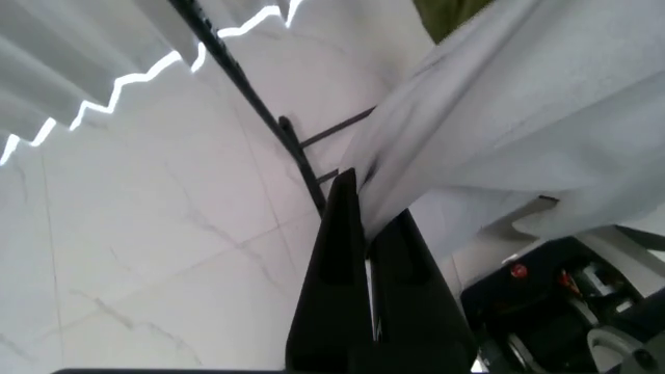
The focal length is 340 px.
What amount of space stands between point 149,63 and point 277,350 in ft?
3.853

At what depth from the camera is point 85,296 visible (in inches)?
42.90

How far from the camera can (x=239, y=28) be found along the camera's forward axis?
1328mm

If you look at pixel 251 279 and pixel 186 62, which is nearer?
pixel 251 279

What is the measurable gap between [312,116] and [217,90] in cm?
39.8

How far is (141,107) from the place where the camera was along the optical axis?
1303 millimetres

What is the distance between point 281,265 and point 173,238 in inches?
15.25

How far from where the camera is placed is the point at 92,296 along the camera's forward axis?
3.561 ft

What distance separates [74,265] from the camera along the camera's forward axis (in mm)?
1137

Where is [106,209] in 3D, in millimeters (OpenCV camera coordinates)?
(-793, 71, 1187)

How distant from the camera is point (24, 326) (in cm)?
109.2

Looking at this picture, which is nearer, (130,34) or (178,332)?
(178,332)

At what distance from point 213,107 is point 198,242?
0.504 metres

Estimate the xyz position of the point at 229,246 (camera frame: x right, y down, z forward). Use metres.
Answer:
(-0.319, 0.182, 1.069)

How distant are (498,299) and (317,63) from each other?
3.134 feet

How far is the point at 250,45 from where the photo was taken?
4.288 ft

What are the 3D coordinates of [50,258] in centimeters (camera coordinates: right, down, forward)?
(-97.6, 24.0, 116.2)

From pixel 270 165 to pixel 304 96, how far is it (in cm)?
28.1

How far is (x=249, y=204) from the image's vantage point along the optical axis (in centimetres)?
110.3

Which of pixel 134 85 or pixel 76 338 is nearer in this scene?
pixel 76 338

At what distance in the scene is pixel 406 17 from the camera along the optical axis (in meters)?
1.228
